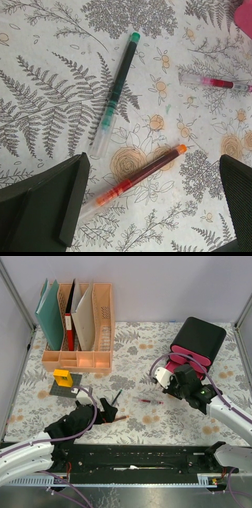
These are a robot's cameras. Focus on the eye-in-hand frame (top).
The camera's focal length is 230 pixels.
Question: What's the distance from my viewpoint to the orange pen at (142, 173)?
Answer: 222 mm

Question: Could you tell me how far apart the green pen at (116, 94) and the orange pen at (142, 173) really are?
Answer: 82 mm

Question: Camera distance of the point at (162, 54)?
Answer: 267 mm

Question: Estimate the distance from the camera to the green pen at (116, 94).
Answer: 226 mm

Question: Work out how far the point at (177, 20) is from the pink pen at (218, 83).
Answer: 97 mm

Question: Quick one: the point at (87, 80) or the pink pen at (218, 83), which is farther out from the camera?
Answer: the pink pen at (218, 83)

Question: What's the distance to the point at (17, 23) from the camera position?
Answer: 214 mm

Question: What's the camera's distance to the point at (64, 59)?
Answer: 223 mm

